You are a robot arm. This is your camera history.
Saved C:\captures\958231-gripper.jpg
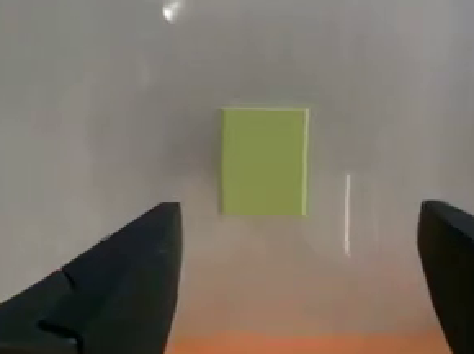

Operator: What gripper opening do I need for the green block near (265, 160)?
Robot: 30 mm or so.
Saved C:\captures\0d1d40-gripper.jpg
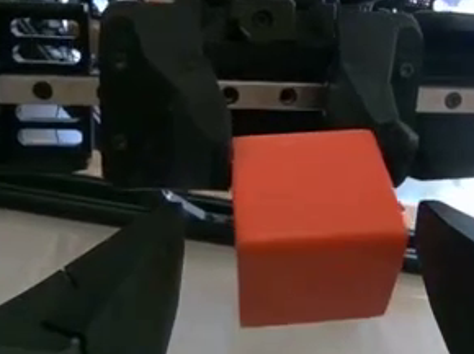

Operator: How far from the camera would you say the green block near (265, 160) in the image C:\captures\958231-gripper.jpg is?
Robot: About 182 mm from the camera.
